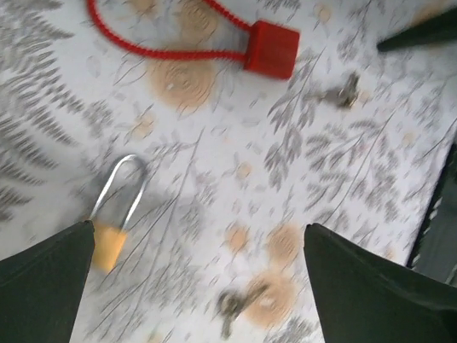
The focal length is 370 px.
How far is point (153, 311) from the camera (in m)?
0.247
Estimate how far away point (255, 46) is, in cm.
24.2
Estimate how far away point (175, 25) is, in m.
0.242
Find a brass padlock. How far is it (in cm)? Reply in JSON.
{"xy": [111, 235], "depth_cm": 22.3}
